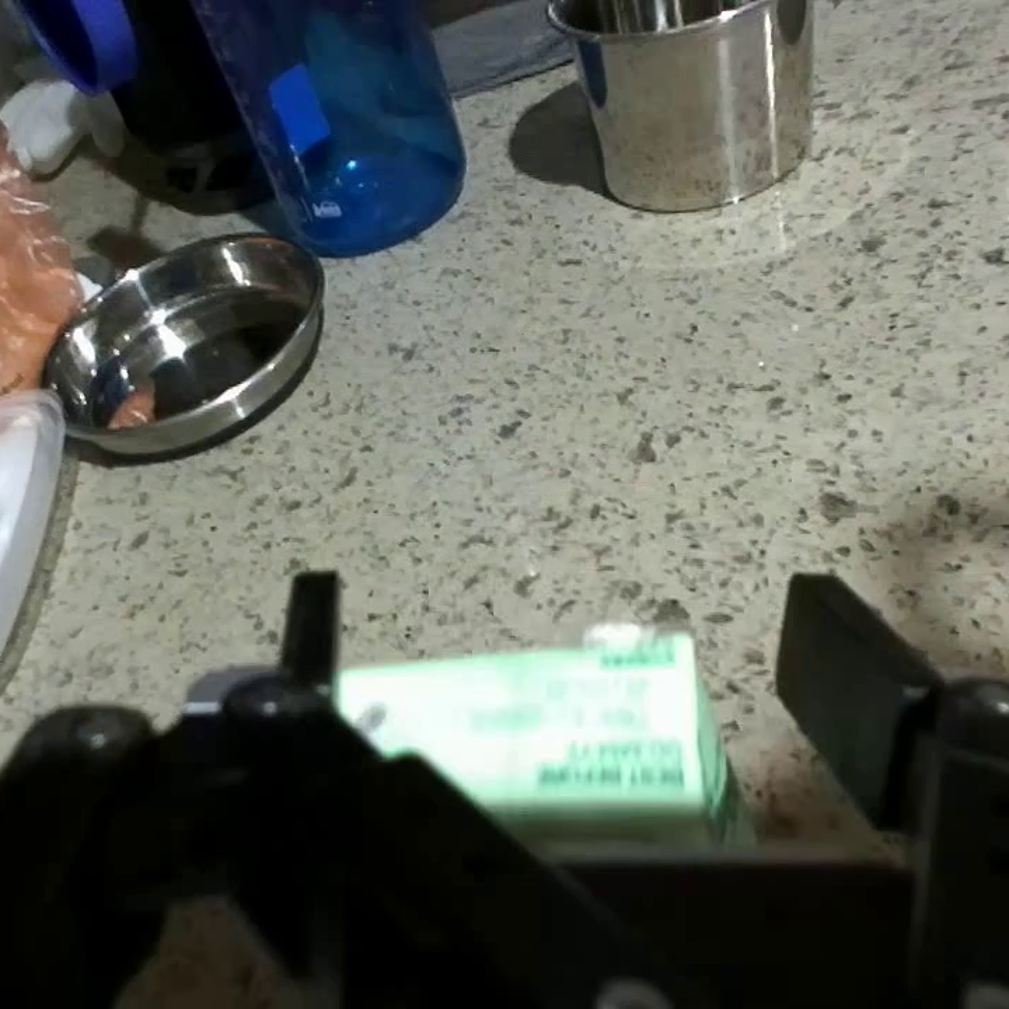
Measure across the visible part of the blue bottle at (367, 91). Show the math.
Actual span ≈ 8.3 cm
Opposite edges: (252, 140), (438, 61)
Apparent span = √((438 - 252)² + (140 - 61)²) = 202 px
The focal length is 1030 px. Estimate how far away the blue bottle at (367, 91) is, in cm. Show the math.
Distance from the camera = focal length · actual span / apparent span = 1030 · 8.3 / 202 = 42.3 cm
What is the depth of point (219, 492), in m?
0.382
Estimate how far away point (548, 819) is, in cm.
14.5
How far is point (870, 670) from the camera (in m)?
0.134
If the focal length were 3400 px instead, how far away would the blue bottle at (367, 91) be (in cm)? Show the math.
Distance from the camera = focal length · actual span / apparent span = 3400 · 8.3 / 202 = 139.7 cm
